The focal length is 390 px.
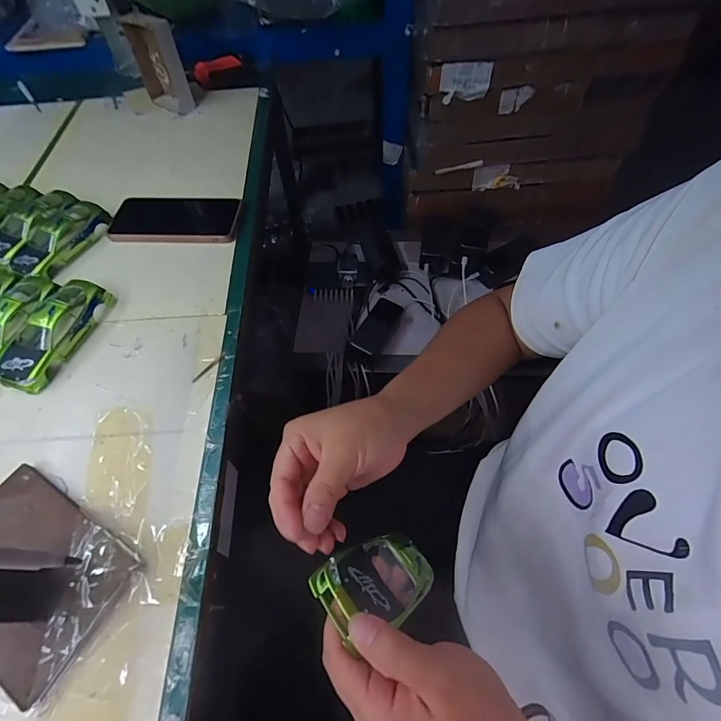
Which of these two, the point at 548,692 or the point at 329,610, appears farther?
the point at 548,692

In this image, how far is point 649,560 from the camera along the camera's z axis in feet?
0.759

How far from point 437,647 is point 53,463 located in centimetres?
34.8

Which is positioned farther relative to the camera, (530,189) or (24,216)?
(530,189)

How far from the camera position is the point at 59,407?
37.8 centimetres

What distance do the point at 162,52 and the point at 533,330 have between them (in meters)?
0.690

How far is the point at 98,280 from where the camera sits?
1.502 ft

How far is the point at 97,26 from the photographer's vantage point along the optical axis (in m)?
0.689

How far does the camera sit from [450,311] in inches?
31.48

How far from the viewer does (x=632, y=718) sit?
24.8 cm

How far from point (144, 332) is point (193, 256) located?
11.6 centimetres

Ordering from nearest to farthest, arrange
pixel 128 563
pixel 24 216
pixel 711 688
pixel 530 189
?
pixel 711 688 < pixel 128 563 < pixel 24 216 < pixel 530 189

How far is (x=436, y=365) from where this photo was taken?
34.1 centimetres

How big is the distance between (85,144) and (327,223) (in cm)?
61.8

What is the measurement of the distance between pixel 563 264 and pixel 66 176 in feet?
2.141

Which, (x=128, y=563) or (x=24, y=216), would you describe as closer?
(x=128, y=563)

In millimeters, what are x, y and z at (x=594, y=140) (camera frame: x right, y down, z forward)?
(484, -456, 811)

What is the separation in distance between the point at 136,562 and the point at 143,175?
0.541m

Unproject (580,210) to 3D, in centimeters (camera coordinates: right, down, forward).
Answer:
(51.6, -35.3, 92.0)

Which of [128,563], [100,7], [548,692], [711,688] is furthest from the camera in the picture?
[100,7]

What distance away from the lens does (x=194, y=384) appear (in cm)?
38.7

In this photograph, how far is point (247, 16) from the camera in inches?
26.81

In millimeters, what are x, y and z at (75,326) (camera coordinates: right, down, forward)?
(-296, -36, 406)
